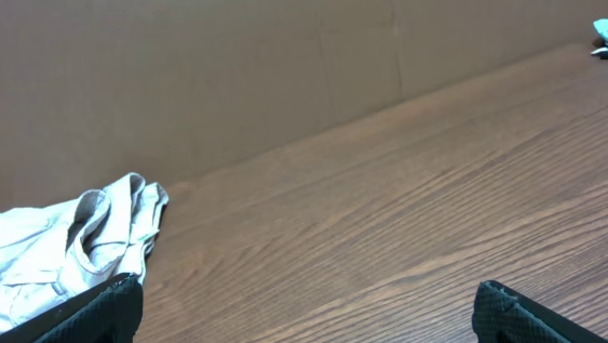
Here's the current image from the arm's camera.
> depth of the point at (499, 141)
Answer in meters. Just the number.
0.467
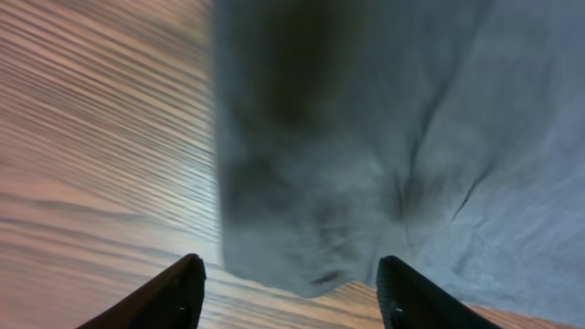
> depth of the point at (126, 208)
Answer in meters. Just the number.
0.148
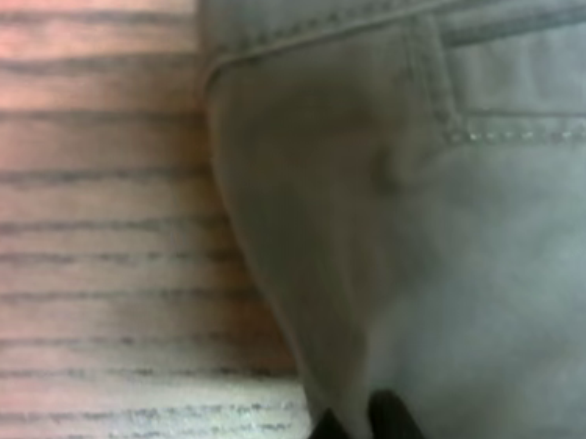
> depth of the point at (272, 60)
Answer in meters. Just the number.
0.094
